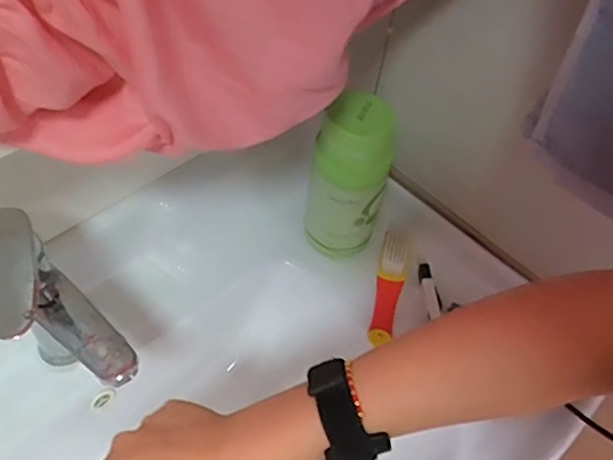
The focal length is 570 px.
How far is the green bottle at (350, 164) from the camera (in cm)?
59.9
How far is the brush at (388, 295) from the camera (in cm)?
62.5
